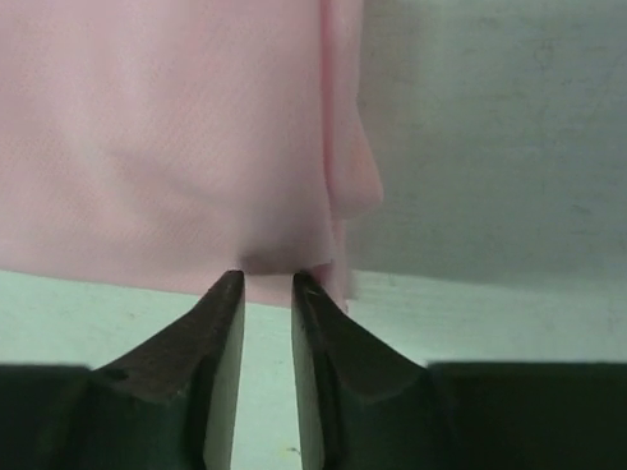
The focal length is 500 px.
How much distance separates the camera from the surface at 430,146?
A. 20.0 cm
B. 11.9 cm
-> B.
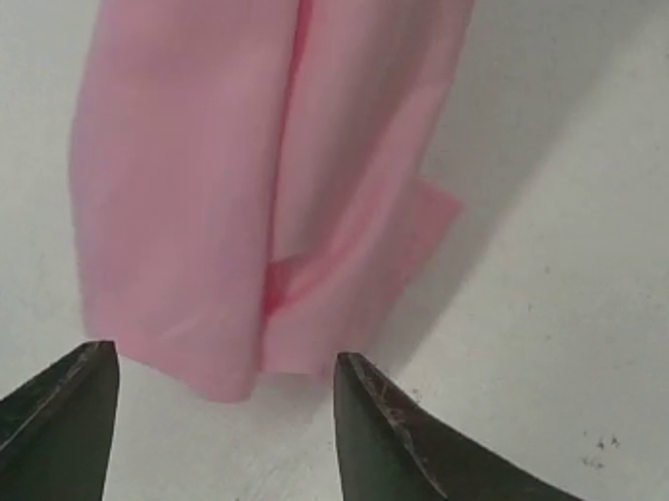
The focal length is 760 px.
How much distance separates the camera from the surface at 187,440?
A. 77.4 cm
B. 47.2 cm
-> B.
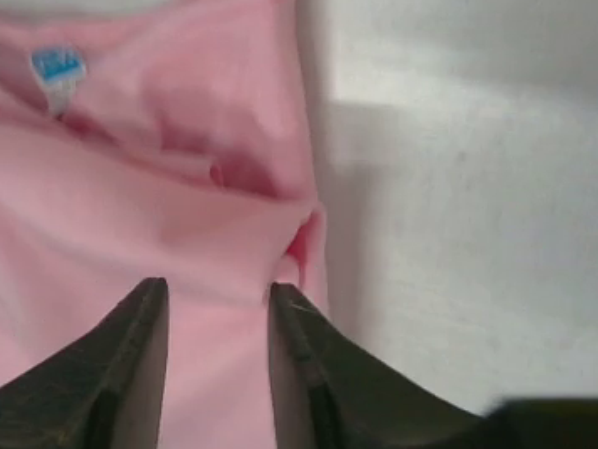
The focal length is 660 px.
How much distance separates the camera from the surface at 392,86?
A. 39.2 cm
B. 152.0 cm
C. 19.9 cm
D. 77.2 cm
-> C.
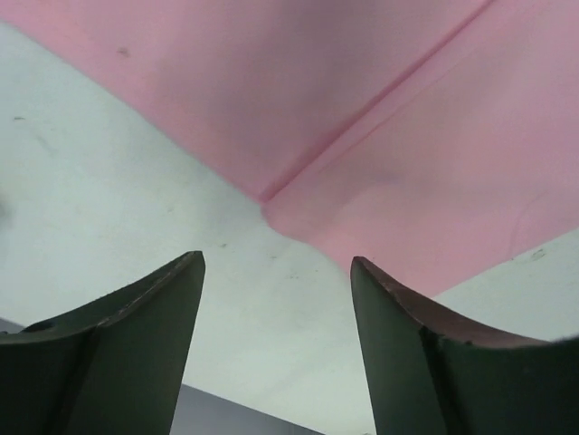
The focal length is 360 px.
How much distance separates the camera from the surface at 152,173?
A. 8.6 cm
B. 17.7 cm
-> B.
